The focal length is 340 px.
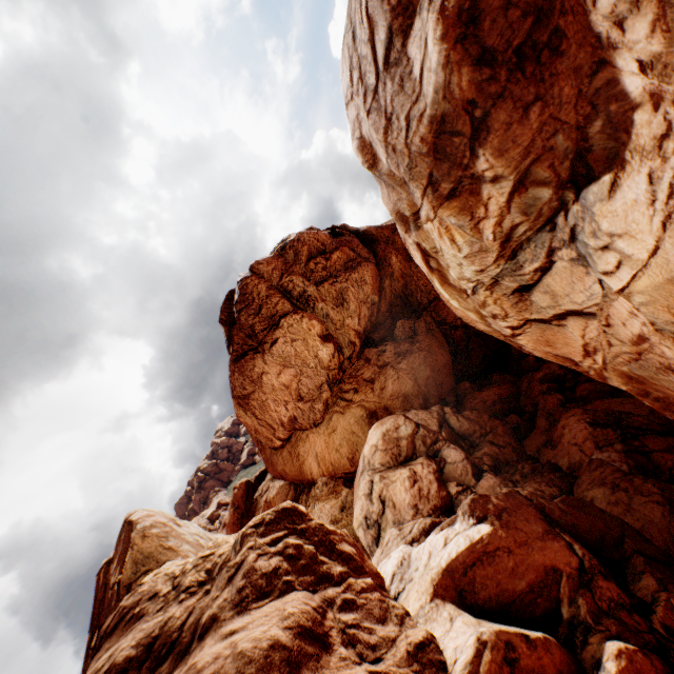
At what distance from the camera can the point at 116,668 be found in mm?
12133

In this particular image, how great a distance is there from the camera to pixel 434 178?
39.7 ft

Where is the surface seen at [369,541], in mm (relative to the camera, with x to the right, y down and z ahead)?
(2095, 13362, 21984)

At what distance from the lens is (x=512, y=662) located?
930cm

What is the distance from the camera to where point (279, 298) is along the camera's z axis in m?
30.2

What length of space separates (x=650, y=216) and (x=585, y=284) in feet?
8.82

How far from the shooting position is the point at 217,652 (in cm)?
1050

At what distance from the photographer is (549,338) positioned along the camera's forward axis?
1186cm

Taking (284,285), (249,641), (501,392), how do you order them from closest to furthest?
(249,641)
(284,285)
(501,392)

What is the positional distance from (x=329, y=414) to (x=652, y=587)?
2501 centimetres

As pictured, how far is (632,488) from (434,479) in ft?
35.5

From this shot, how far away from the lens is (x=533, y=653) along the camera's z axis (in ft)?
31.2

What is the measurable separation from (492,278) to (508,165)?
4.32m

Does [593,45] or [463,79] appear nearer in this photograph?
[593,45]

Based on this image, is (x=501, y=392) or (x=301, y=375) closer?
(x=301, y=375)

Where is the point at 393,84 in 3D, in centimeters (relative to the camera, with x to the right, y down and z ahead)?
(181, -811, 1084)

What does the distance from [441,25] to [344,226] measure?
2859 centimetres

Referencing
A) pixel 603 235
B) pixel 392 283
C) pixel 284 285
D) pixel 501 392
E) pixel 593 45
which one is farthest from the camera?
pixel 501 392

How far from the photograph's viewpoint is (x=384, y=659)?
33.8ft

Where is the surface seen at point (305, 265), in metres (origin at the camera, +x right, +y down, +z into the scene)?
(-2.86, -6.54, 31.00)

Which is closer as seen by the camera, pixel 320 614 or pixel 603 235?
pixel 603 235

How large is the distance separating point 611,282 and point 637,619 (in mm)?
10802

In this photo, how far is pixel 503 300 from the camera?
12.7 m
